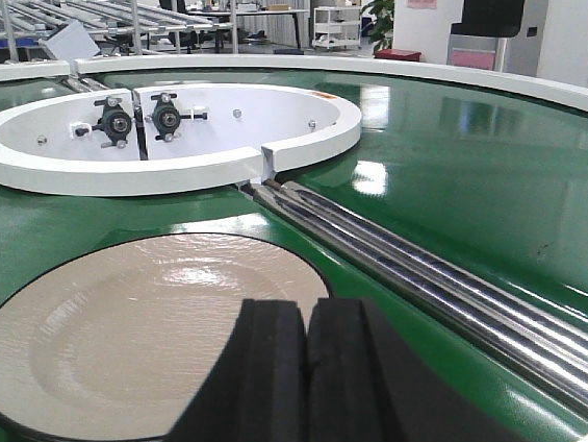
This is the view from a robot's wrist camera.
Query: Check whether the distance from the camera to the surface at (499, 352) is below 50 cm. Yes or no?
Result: yes
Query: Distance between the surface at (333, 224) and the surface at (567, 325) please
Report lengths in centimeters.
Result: approximately 24.7 cm
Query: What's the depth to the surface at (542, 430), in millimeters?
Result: approximately 302 mm
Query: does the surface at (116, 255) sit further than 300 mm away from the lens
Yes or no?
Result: yes
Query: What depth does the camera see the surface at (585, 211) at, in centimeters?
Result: approximately 58.1 cm
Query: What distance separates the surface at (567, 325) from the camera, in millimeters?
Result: approximately 389 mm
